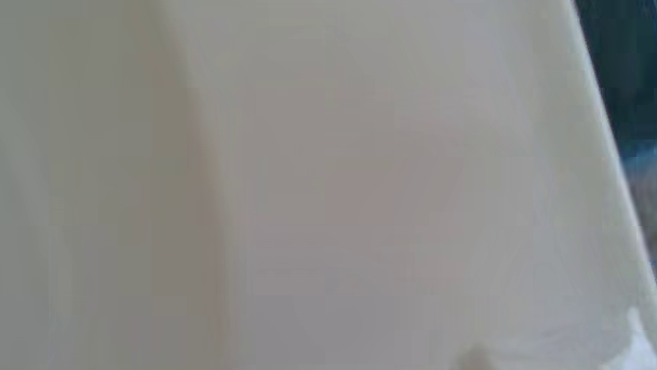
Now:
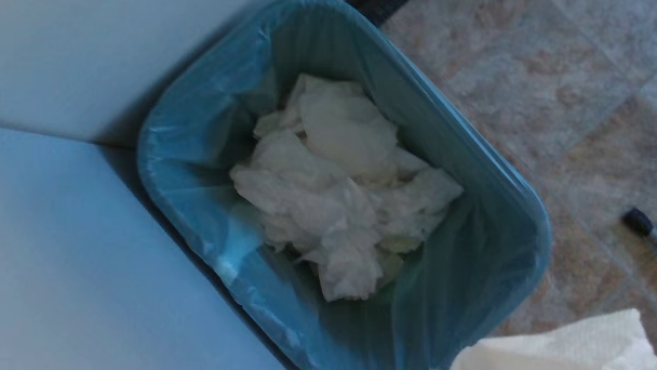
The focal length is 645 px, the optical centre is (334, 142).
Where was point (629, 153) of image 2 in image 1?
out of view
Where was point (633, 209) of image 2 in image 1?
out of view
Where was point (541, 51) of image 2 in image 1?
out of view
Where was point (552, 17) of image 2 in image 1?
out of view
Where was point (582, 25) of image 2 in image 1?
out of view
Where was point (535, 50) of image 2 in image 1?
out of view
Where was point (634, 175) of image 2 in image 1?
out of view
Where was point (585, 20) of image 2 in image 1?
out of view
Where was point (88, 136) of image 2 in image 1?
out of view
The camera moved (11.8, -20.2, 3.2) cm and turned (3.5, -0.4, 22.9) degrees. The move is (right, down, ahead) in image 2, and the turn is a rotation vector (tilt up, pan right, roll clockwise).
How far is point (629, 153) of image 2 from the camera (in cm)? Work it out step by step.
In image 1: out of view, so can't triangulate
Depth ≈ 97.4 cm
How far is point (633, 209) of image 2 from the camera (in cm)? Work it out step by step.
In image 1: out of view, so can't triangulate
Depth ≈ 95.9 cm
